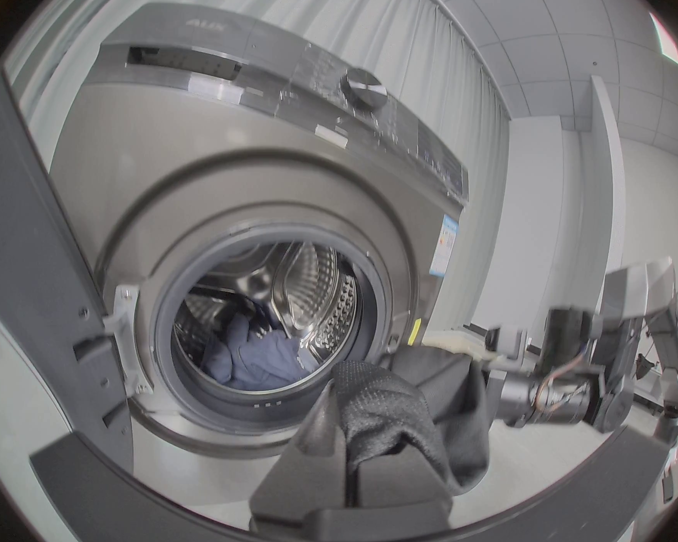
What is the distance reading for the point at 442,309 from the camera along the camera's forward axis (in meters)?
1.576

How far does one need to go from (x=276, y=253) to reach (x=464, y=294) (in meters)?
1.936

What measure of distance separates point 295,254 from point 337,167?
33.8 cm

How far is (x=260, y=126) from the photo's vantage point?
6.03 inches

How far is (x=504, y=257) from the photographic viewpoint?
1889mm

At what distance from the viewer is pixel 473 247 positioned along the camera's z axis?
1634mm

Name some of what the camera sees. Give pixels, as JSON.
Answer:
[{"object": "cloth", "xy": [395, 418]}]

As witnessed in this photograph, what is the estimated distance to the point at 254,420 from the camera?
25.4cm

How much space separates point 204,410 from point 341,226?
0.299m

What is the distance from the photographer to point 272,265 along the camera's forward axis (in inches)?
18.98

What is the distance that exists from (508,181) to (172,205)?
3.038m

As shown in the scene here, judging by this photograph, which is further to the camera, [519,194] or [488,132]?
[519,194]

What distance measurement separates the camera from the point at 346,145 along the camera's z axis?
199 millimetres

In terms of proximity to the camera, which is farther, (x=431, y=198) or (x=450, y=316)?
(x=450, y=316)

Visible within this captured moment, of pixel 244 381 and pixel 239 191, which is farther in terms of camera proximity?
pixel 244 381

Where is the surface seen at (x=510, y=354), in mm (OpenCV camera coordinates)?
(167, 81, 146)

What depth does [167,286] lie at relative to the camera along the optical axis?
152 millimetres

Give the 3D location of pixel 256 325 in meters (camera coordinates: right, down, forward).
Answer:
(-0.220, 0.145, 0.503)
